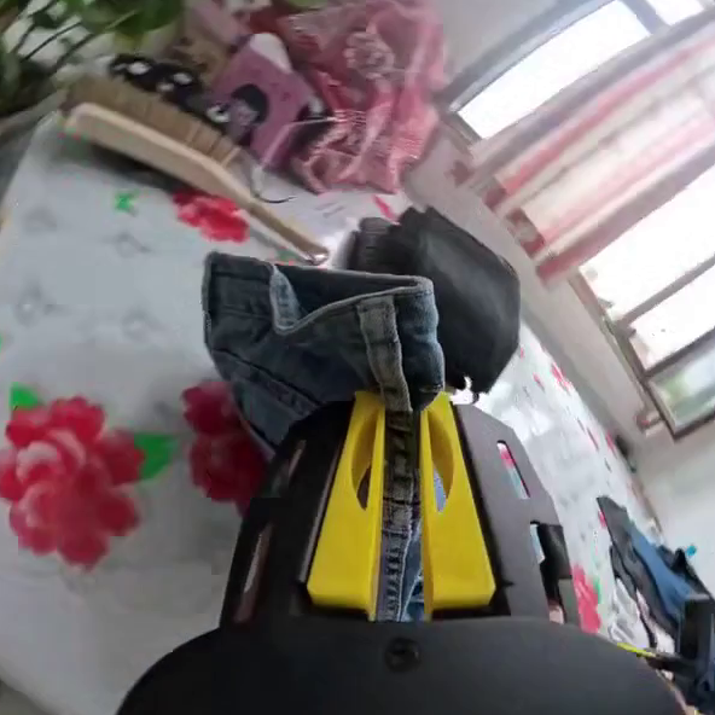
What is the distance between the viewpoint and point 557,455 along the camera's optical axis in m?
1.024

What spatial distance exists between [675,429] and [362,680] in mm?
3068

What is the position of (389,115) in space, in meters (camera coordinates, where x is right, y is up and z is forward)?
(0.070, 0.730, 0.887)

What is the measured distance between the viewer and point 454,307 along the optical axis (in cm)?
64.6

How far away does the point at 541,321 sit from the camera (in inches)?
77.88

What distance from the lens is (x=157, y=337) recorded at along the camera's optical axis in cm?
35.7

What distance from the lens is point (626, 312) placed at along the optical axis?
1958 mm

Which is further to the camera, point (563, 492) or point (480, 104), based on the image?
point (480, 104)

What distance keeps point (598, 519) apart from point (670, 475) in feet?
6.105

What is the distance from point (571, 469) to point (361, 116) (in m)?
1.346

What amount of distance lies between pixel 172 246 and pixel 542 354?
189.5 centimetres

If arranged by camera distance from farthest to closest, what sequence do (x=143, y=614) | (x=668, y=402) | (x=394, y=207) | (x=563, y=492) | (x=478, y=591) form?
(x=668, y=402)
(x=394, y=207)
(x=563, y=492)
(x=143, y=614)
(x=478, y=591)

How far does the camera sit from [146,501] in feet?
0.834

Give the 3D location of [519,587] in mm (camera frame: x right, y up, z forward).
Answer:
(32, -47, 54)

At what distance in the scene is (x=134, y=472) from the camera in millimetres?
263

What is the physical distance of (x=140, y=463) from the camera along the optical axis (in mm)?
272

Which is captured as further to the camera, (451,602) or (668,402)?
(668,402)

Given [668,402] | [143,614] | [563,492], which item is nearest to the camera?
[143,614]

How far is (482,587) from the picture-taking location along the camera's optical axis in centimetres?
5.5

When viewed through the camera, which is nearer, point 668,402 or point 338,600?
point 338,600

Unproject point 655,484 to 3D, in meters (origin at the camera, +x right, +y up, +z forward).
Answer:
(2.402, -0.998, 1.937)

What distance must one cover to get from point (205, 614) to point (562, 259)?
6.475 ft

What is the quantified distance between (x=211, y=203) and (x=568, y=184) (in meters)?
1.653
